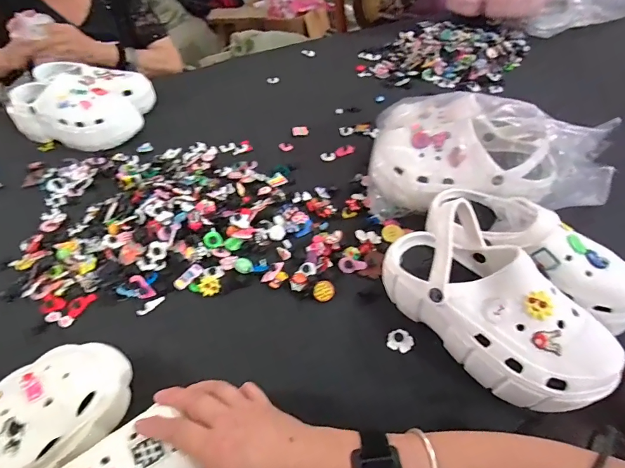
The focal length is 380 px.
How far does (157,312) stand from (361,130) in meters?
0.481

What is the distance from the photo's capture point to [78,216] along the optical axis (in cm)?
61.7

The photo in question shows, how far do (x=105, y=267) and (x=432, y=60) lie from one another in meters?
0.808

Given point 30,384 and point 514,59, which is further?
point 514,59

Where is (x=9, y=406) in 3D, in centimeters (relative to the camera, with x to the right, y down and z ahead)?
(-27.0, 15.4, 34.3)

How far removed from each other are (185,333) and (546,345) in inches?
16.01

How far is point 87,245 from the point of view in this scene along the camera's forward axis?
22.38 inches

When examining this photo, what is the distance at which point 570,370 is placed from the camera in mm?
357

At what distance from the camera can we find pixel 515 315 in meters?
0.377

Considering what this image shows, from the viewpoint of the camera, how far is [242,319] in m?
0.507

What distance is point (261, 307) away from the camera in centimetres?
51.0

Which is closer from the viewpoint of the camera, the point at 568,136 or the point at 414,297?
the point at 414,297

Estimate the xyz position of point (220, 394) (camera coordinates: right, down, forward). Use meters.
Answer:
(-0.082, 0.144, 0.343)

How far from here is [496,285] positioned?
384 mm

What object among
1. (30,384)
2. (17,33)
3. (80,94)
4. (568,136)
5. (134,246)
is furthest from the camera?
(17,33)

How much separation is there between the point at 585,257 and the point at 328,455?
1.104 feet

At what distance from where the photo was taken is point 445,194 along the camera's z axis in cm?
52.0

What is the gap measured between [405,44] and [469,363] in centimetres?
81.9

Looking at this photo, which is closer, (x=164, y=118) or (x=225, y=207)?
(x=225, y=207)

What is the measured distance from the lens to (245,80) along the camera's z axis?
3.259ft

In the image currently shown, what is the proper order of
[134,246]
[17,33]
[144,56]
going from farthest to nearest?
[144,56], [17,33], [134,246]

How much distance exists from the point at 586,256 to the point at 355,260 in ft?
0.862

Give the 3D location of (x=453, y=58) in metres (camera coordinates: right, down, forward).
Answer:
(0.329, -0.409, 0.886)
